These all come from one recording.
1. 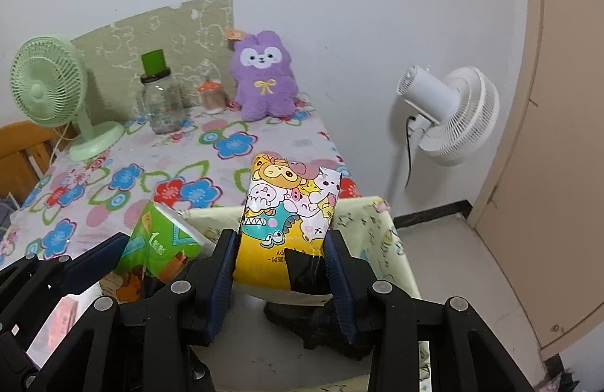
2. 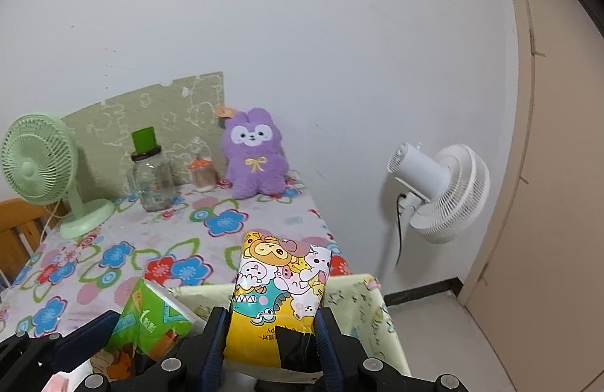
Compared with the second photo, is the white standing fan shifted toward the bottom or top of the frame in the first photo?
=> Top
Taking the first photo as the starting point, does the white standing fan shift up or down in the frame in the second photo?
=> Down
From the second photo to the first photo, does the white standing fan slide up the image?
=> Yes
